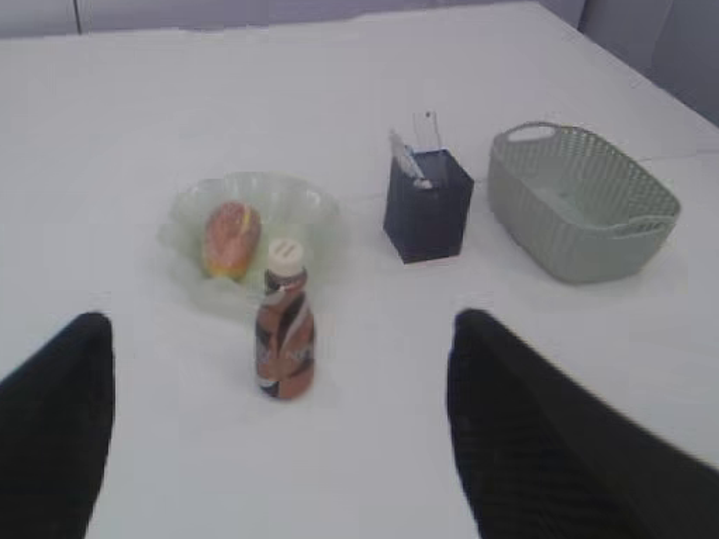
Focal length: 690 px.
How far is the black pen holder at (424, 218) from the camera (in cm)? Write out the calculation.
Actual size: about 12.8 cm
Edges: (421, 260), (435, 152)
Size in pixels = sqrt((435 - 421)^2 + (260 - 152)^2) = 109 px
Depth = focal length * actual size / size in pixels = 690 * 12.8 / 109 = 81.0 cm
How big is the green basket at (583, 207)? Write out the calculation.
Actual size: about 22.8 cm
Edges: (496, 137), (646, 262)
Size in pixels = sqrt((646 - 496)^2 + (262 - 137)^2) = 195 px
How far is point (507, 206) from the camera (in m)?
0.85
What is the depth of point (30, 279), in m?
0.80
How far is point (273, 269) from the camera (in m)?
0.59
